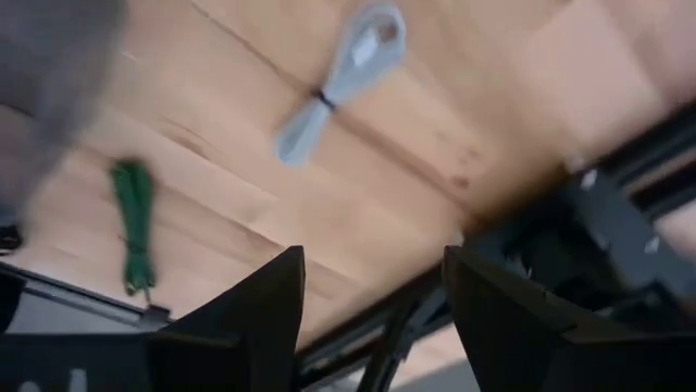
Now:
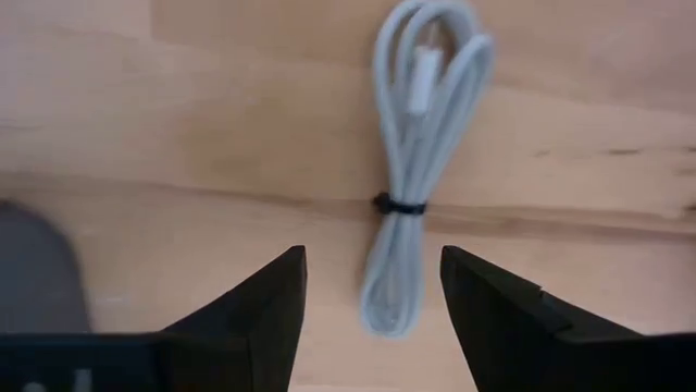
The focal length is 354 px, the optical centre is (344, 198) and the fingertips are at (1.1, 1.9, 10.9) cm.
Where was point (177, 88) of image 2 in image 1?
out of view
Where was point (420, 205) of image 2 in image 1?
[333, 102]
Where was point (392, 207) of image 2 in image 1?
[318, 95]
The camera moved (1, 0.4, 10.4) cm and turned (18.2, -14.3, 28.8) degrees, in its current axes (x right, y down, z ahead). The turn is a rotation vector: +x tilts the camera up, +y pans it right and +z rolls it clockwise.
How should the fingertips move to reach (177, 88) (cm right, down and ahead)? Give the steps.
In image 1: out of view, so can't triangulate
Depth ≈ 11.9 cm
Right of the camera = (x - centre x) * depth / focal length = (177 - 344) * 11.9 / 354 = -5.6 cm
Down from the camera = (y - centre y) * depth / focal length = (88 - 198) * 11.9 / 354 = -3.7 cm
Offset = (right, down, depth) - fingertips = (-5.6, -3.7, 11.9) - (1.1, 1.9, 10.9) = (-6.7, -5.6, 1.0) cm
Is that point where the fingertips would close? no
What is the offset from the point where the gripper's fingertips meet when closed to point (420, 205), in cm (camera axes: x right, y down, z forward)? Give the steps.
In image 1: (333, 102)
Lens distortion: small
Corrected for the turn = (333, 102) rotated by (-18.2, 14.3, -28.8) degrees = (402, 207)
Shift in x = 402 - 420 = -18 px
Pixels from centre = 402 - 344 = 58 px
Depth = (focal length * move right - pixels from centre * move ahead) / shift = (354 * 1 - 58 * 10.4) / (-18) = (354 - 603.2) / (-18) = -249.2 / (-18) = 13.8 cm
Right of the camera = (x - centre x) * depth / focal length = (420 - 344) * 13.8 / 354 = 3.0 cm
Down from the camera = (y - centre y) * depth / focal length = (205 - 198) * 13.8 / 354 = 0.3 cm
Offset = (right, down, depth) - fingertips = (3.0, 0.3, 13.8) - (1.1, 1.9, 10.9) = (1.9, -1.6, 2.9) cm
Is that point where the fingertips would close? no
